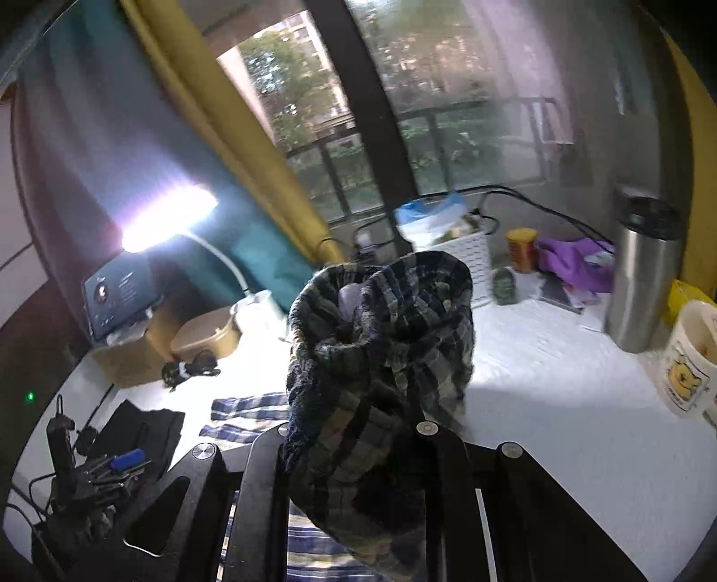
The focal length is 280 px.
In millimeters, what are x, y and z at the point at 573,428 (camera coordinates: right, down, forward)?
(204, 116, 179)

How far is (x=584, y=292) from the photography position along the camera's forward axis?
0.29 meters

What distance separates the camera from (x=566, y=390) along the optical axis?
0.703 ft

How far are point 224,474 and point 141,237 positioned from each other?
0.38 meters

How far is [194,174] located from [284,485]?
0.40 m

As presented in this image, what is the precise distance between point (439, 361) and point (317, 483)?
0.246 feet

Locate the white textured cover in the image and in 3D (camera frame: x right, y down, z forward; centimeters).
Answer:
(560,425), at (19.3, 11.4, 18.9)

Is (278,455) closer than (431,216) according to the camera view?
Yes

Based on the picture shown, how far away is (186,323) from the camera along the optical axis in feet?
1.81

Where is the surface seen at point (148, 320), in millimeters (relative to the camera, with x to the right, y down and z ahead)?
(-423, 31, 441)

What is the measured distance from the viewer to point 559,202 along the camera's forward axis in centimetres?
39.6

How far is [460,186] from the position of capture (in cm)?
42.3

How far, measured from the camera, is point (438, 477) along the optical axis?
0.198ft

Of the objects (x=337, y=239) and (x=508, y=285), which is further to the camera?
(x=337, y=239)

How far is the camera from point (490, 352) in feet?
0.99

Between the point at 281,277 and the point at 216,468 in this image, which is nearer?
the point at 216,468

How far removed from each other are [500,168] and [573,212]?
0.610 feet

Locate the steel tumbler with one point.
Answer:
(641, 277)

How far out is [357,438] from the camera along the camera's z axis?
76mm

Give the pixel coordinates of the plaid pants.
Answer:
[381, 358]
